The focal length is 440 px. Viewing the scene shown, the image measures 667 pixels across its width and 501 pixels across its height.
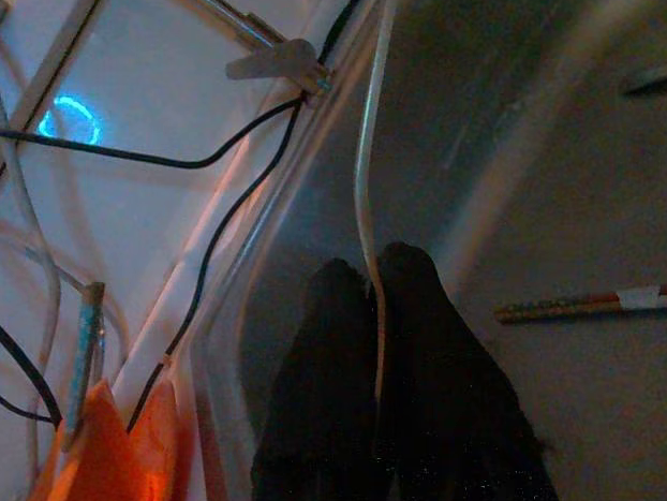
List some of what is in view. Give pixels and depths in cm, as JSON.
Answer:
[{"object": "chopstick", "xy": [586, 304], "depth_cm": 27.7}]

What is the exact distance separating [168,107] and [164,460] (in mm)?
287

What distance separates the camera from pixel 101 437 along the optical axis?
234 millimetres

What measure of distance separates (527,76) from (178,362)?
0.41 m

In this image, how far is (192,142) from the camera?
0.40 m

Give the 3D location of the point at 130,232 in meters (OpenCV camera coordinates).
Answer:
(-0.189, -0.016, 0.401)

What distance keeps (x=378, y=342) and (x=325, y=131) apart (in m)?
0.31

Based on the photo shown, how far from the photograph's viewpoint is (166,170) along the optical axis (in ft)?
1.32

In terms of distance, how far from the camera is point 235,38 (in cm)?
39.0

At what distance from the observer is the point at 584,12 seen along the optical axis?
370 mm

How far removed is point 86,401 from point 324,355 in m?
0.22

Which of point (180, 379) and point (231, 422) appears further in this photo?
point (180, 379)

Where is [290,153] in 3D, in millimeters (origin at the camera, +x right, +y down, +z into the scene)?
(-39, -86, 390)

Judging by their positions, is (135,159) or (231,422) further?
(135,159)

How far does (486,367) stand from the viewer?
0.208 feet

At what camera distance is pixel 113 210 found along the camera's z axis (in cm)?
39.1

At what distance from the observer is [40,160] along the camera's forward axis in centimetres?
36.7

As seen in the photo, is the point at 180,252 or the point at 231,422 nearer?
the point at 231,422
